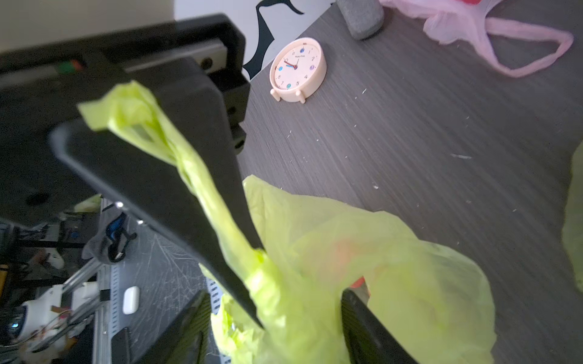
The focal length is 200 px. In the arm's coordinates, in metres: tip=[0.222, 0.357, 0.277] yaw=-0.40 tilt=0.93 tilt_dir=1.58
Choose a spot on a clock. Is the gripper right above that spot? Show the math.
Clock: at (298, 66)
Where the gripper would land: (363, 278)
Error right in the picture ~ -0.074 m
Error up in the picture ~ 0.390 m
Picture right, in the arm's axes = (cos(yaw), sin(yaw)) = (cos(-0.40), sin(-0.40)) = (0.921, -0.389)
Picture up, in the arm's axes = (-sin(yaw), cos(yaw)) = (0.389, 0.921)
Move = error right * picture right + error up * picture up = -0.074 * (0.921, -0.389) + 0.390 * (0.389, 0.921) = (0.084, 0.388) m
Goal = tip + move = (0.222, 0.357) + (0.084, 0.388) = (0.306, 0.745) m
Length of the move = sqrt(0.084**2 + 0.388**2) = 0.397 m
Lined up (within 0.02 m)? 0.397 >= 0.02, so no
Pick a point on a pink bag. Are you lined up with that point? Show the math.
Pink bag: at (456, 18)
Where the gripper would land: (363, 278)
Error right in the picture ~ 0.185 m
Error up in the picture ~ 0.343 m
Picture right, in the arm's axes = (cos(yaw), sin(yaw)) = (cos(-0.40), sin(-0.40)) = (0.921, -0.389)
Picture up, in the arm's axes = (-sin(yaw), cos(yaw)) = (0.389, 0.921)
Move = error right * picture right + error up * picture up = 0.185 * (0.921, -0.389) + 0.343 * (0.389, 0.921) = (0.304, 0.244) m
Goal = tip + move = (0.222, 0.357) + (0.304, 0.244) = (0.526, 0.601) m
Length of the move = sqrt(0.304**2 + 0.244**2) = 0.390 m
Lined up (within 0.02 m)? 0.390 >= 0.02, so no
